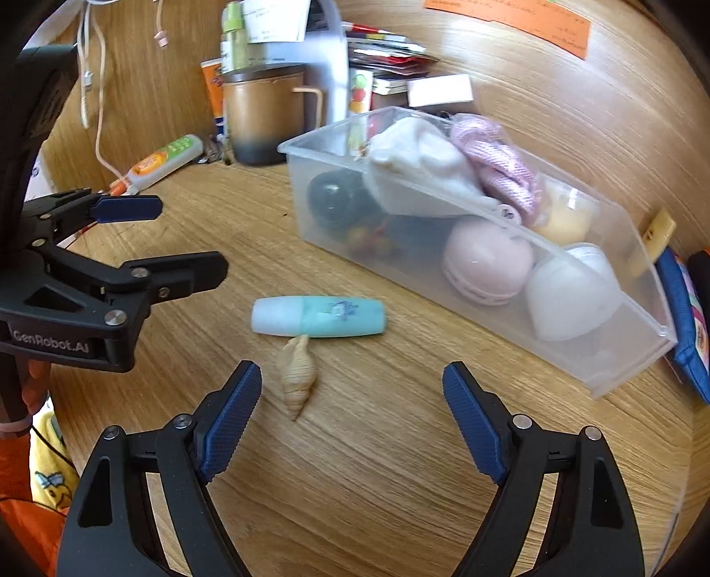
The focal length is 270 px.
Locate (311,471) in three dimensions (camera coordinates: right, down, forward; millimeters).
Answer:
(-18, 80, 106)

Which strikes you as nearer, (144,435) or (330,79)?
(144,435)

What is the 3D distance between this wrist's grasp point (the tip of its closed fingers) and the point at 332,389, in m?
0.015

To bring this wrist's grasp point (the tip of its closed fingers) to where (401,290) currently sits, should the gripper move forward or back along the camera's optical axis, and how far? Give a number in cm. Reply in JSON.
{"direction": "forward", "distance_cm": 4.7}

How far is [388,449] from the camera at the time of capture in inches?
4.52

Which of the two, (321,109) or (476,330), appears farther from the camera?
(321,109)

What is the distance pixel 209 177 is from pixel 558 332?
0.353 metres

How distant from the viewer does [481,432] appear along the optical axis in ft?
0.241

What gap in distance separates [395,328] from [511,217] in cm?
9.9

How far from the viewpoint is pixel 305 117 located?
26.5 centimetres

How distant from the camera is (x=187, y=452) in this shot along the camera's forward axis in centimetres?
5.7

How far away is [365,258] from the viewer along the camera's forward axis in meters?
0.176

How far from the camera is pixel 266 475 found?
103mm

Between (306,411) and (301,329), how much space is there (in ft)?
0.139

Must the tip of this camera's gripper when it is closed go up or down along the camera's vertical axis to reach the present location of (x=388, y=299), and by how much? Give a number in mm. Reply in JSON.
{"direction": "up", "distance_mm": 34}

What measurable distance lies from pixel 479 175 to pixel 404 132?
5.2 centimetres

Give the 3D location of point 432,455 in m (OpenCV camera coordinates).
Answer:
(0.040, 0.077, 0.113)

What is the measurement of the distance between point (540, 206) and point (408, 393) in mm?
132

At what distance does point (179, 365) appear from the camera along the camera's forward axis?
0.434ft

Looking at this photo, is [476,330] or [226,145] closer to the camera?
[476,330]

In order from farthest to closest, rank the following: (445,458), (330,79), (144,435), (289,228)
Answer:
1. (330,79)
2. (289,228)
3. (445,458)
4. (144,435)

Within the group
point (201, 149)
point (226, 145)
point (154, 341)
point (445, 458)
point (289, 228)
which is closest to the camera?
point (445, 458)

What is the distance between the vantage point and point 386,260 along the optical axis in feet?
0.550

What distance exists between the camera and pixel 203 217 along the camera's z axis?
0.713 ft

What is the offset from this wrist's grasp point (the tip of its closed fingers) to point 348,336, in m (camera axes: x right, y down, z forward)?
(-0.002, -0.015, 0.017)

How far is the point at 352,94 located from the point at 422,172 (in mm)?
205

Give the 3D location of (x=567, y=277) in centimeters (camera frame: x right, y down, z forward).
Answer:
(10.2, -0.9, 10.0)
